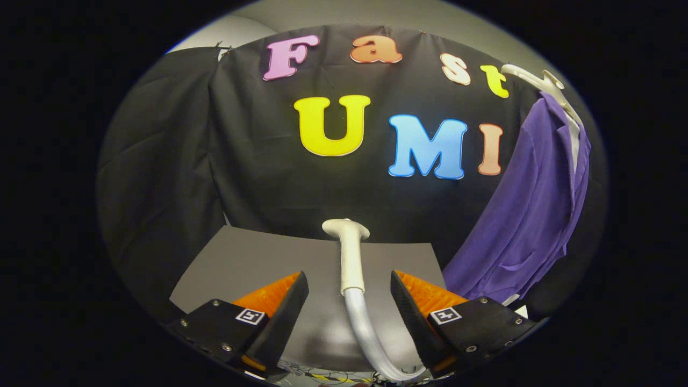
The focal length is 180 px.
The image puts pixel (x=332, y=268) at a depth of thirty centimetres.
Comparing how far pixel (x=336, y=209) and pixel (x=384, y=319) are from the camera, the nearer is pixel (x=384, y=319).
Measured from the camera, pixel (x=372, y=239) is ninety-one centimetres away.
The straight-line distance between pixel (x=384, y=319) and pixel (x=226, y=182) is eighty-two centimetres.
Seen from the camera, pixel (x=438, y=108) lies at a depth of sixty centimetres.
